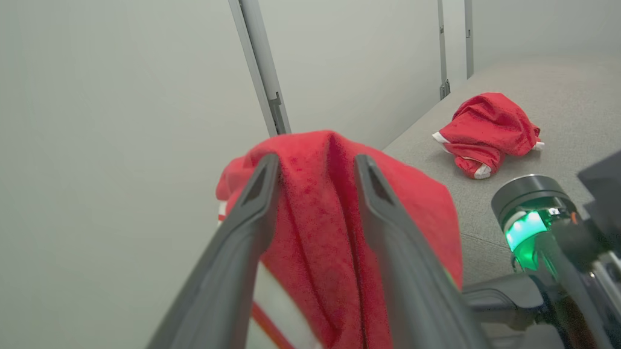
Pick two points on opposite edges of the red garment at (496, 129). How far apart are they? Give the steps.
Physical size ≈ 12.7 cm
Opposite edges: (456, 163), (522, 109)
Apparent size = √((522 - 456)² + (163 - 109)²) = 85 px
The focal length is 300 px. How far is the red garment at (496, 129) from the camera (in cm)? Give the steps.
Depth = focal length × physical size / apparent size = 300 × 12.7 / 85 = 44.8 cm
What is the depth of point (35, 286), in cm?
42.7
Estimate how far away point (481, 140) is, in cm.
45.8
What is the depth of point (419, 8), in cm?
125.8
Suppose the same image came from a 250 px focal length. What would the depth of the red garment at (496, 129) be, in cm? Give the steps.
Depth = focal length × physical size / apparent size = 250 × 12.7 / 85 = 37.4 cm
